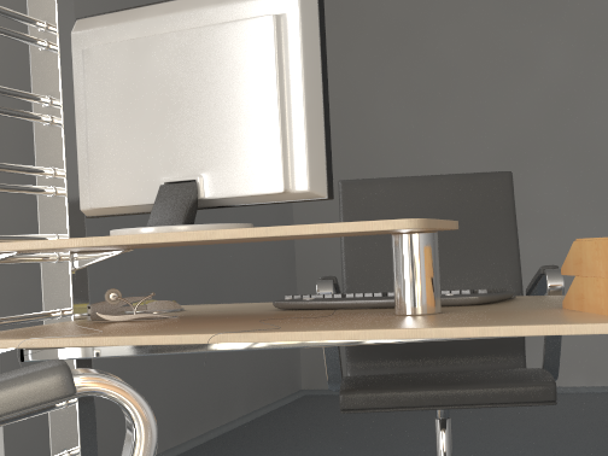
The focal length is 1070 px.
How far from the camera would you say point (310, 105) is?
175cm

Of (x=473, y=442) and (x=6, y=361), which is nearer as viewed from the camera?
(x=6, y=361)

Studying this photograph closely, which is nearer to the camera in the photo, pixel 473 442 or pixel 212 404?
pixel 473 442

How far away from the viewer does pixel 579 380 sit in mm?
5891

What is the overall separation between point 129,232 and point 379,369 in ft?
4.24

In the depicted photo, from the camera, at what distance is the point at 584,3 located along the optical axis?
19.4 ft

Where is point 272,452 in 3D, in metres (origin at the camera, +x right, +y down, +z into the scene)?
(-0.14, 0.96, 4.54)

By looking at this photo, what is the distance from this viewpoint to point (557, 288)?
8.19 feet

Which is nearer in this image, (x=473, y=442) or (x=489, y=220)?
(x=489, y=220)

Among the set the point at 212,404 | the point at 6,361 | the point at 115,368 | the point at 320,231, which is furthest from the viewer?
the point at 212,404

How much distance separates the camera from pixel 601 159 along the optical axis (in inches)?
231

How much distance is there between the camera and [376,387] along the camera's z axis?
2396mm

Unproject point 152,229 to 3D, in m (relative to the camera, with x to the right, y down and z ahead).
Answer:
(-0.24, 0.00, 1.73)

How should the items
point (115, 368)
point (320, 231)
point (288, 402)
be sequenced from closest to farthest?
point (320, 231) < point (115, 368) < point (288, 402)

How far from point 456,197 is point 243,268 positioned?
8.95 ft

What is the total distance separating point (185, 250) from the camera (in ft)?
16.0

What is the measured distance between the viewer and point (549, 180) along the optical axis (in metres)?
5.95

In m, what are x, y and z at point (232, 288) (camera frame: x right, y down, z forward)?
(-0.36, 0.31, 5.40)

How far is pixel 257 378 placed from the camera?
18.6 ft

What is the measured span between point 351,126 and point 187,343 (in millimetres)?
4754

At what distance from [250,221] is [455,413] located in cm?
147

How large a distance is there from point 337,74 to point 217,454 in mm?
2631

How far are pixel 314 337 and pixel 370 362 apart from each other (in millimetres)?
1343
